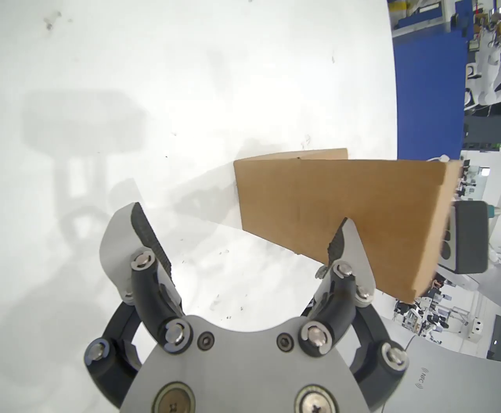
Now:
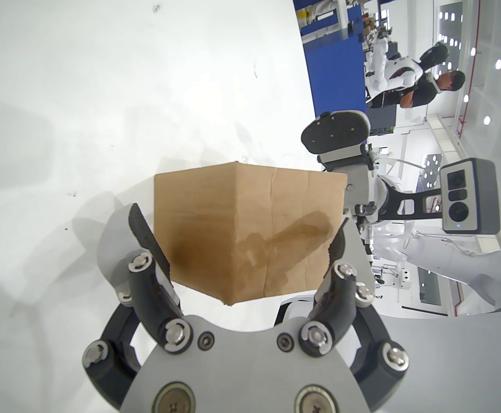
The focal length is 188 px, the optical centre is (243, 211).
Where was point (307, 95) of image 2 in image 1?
[390, 89]
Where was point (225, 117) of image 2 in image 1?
[296, 101]
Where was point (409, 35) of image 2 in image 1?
out of view
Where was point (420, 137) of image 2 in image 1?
out of view
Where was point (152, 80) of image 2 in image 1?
[241, 65]
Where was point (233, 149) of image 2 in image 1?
[298, 131]
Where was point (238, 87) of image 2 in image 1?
[314, 74]
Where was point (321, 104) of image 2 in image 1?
[411, 102]
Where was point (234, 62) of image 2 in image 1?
[313, 52]
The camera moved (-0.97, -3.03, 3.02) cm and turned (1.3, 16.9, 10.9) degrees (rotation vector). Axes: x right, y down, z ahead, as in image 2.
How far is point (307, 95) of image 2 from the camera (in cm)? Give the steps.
Match in image 1: (390, 89)
Lens distortion: too large to triangulate
Estimated depth ≈ 47.5 cm
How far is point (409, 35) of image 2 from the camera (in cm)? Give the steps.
Match in image 1: out of view, so can't triangulate
Estimated depth ≈ 396.3 cm
